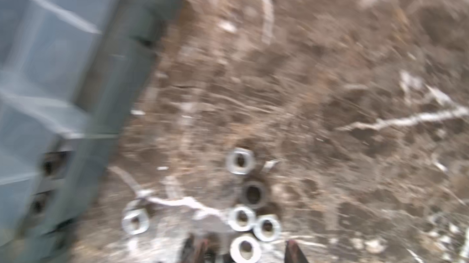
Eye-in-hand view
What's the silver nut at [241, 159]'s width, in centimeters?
Maybe 2.6 centimeters.

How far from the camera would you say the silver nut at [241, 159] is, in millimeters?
I'd estimate 202 millimeters.

